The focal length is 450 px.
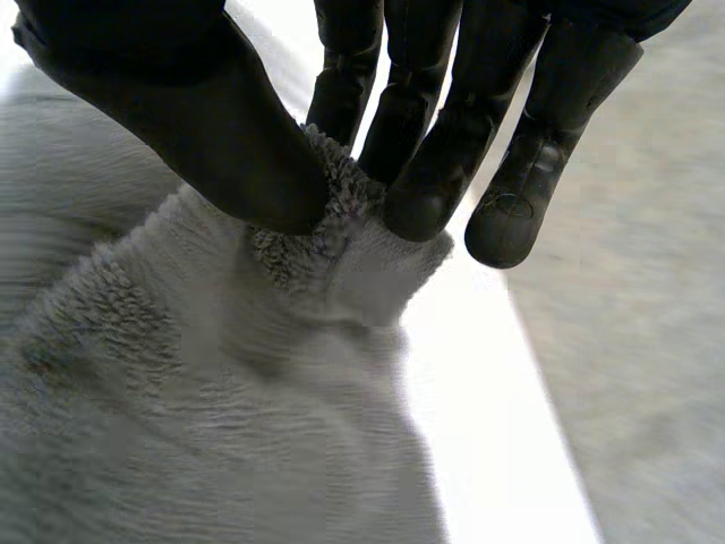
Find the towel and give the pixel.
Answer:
(171, 397)

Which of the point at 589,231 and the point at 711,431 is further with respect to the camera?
the point at 589,231

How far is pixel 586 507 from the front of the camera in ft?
1.73

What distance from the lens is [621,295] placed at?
1.909 ft

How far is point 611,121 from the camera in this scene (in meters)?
0.66

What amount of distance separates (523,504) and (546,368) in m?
0.25

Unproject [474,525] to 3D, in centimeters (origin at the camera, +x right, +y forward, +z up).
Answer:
(8.2, 31.6, -18.3)

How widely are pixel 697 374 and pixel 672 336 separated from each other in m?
0.05

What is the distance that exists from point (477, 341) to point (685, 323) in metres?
0.27

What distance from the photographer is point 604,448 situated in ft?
1.78

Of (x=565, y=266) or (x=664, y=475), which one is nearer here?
(x=664, y=475)

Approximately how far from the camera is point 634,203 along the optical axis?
60.5 centimetres

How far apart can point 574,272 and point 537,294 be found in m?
0.06

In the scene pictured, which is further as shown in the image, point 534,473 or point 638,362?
point 638,362

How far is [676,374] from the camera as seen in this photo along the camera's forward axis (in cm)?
52.0

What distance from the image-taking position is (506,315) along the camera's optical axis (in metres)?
0.62

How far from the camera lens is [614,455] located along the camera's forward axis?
534 mm

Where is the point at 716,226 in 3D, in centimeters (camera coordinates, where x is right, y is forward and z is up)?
(43.8, 54.0, 5.2)
